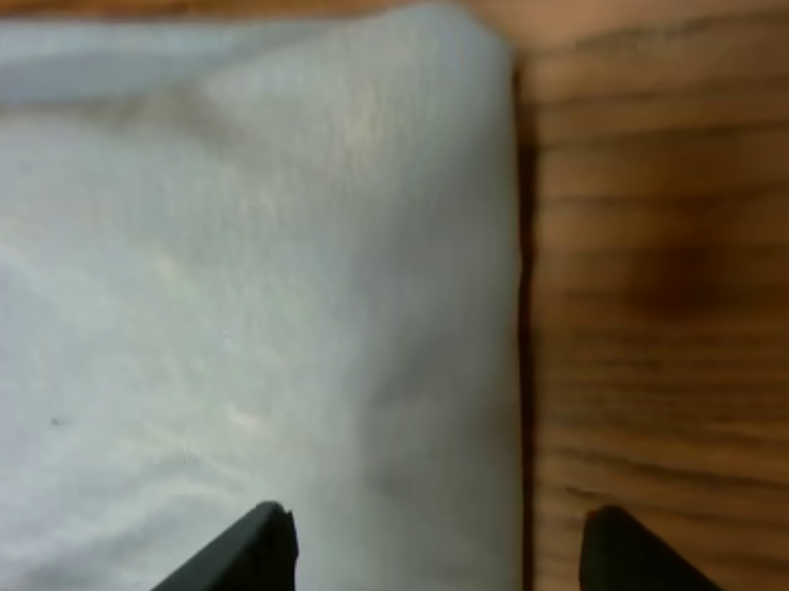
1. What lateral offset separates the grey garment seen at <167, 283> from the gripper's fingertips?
left 6.4 centimeters
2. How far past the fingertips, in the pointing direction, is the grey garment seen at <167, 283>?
about 6.6 centimeters
